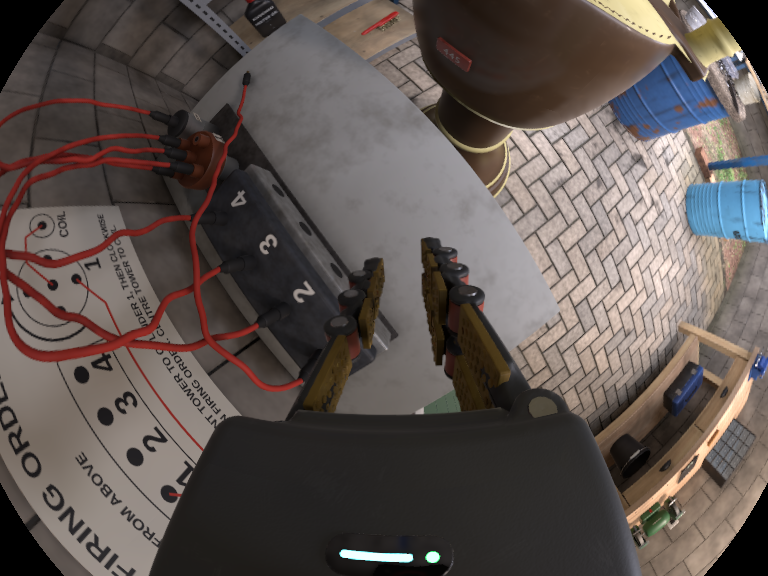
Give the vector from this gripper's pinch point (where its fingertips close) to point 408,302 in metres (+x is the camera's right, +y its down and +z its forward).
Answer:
(0.030, 0.030, 0.278)

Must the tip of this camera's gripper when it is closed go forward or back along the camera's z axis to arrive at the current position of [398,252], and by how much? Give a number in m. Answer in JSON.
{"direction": "forward", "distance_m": 0.263}

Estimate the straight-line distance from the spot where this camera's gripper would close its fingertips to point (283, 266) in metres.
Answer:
0.228

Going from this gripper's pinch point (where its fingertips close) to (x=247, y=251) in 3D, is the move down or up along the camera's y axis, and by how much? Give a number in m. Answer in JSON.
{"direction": "up", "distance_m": 0.048}

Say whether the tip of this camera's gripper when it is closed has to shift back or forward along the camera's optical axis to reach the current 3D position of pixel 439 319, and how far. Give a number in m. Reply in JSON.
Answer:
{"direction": "back", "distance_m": 0.056}

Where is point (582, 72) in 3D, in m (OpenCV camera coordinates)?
(0.216, -0.234, 0.150)

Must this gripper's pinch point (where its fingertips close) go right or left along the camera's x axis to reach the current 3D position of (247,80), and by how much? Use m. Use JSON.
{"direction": "left", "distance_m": 0.297}

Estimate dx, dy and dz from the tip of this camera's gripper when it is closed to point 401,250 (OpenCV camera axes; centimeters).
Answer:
(1.7, -5.8, 26.2)

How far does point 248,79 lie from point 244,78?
1.0 centimetres

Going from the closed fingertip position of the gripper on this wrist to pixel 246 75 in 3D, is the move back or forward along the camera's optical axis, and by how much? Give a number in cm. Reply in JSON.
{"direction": "forward", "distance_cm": 19.6}

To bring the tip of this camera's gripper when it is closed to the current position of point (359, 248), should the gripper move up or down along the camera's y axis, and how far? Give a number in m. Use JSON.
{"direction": "up", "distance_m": 0.062}

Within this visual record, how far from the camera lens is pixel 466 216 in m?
0.409

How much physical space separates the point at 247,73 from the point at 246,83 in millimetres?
37

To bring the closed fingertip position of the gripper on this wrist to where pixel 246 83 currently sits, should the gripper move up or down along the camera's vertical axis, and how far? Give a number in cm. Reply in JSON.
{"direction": "up", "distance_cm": 41.9}

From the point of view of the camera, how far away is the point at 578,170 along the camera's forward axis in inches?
42.60

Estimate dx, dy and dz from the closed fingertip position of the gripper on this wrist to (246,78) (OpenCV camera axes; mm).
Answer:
(-300, -434, 194)

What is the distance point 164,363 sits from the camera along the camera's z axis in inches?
10.35

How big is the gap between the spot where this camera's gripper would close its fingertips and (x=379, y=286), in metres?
0.016

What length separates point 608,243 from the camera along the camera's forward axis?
3.704ft
